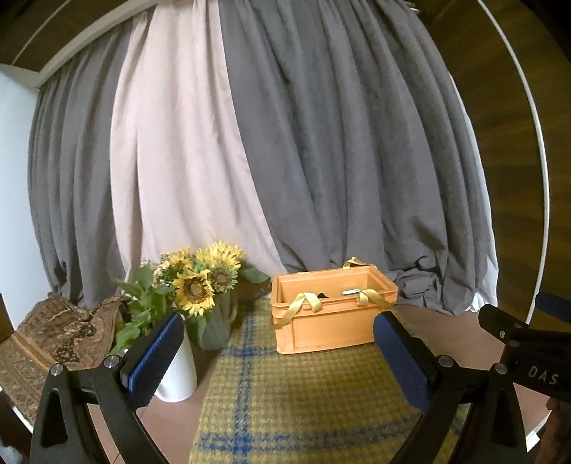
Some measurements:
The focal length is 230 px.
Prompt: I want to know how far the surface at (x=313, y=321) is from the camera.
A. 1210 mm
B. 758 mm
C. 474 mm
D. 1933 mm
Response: C

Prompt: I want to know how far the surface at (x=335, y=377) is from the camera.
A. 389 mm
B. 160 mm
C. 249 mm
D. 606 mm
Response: A

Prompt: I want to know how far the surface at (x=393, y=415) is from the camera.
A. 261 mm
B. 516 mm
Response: A

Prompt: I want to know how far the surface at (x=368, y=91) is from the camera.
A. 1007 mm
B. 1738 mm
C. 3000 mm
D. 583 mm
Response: D

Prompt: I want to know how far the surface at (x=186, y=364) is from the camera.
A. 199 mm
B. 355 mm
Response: B

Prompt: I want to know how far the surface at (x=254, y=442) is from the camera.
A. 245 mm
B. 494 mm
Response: A

